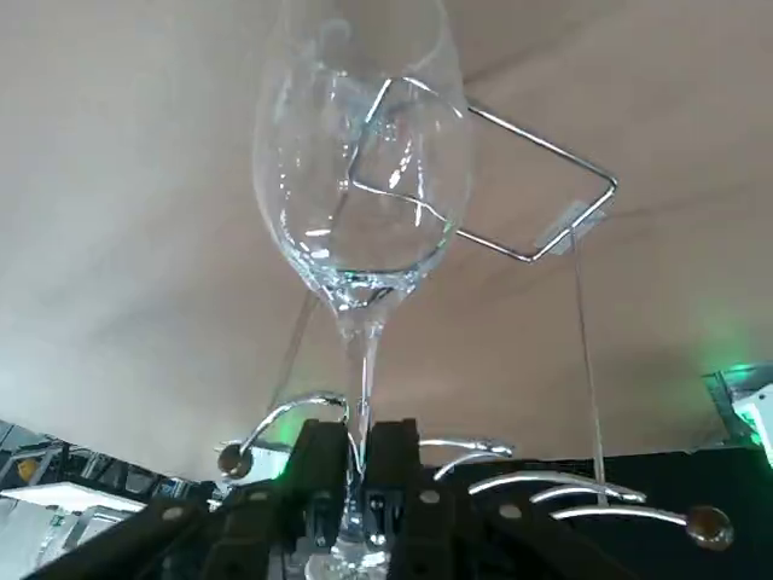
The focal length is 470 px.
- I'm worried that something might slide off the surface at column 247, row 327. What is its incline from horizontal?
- 0 deg
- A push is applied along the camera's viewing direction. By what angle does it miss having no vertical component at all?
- 36 deg
